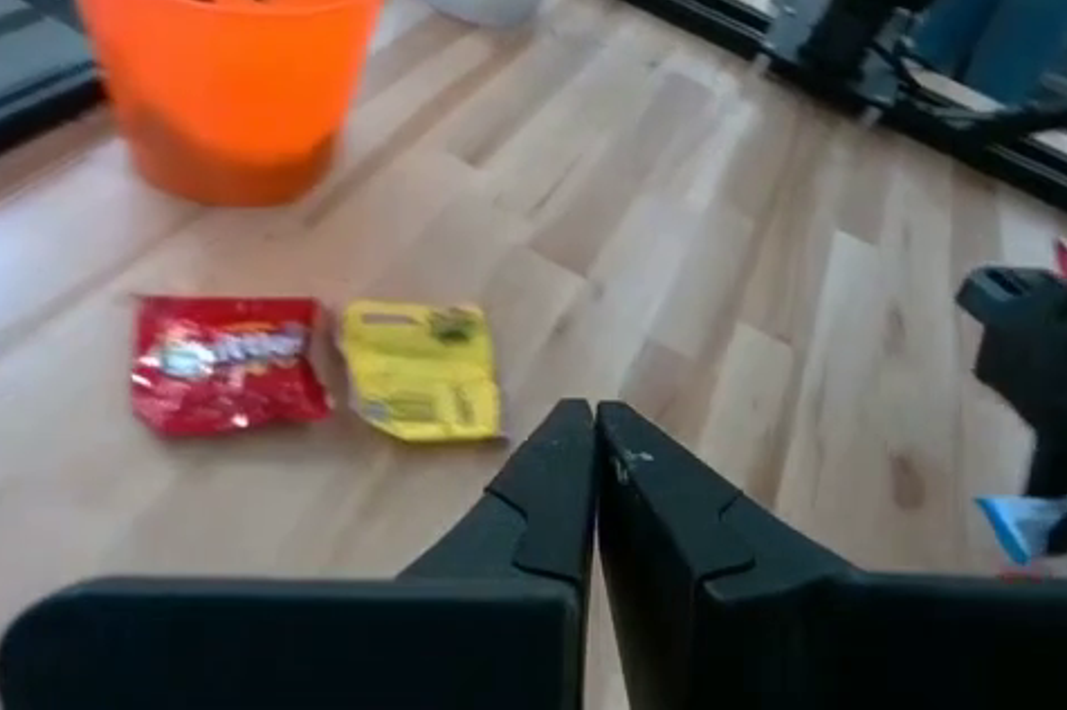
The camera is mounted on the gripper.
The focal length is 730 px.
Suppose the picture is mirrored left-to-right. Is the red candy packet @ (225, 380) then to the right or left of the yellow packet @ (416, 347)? right
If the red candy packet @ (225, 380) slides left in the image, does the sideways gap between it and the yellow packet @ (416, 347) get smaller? no
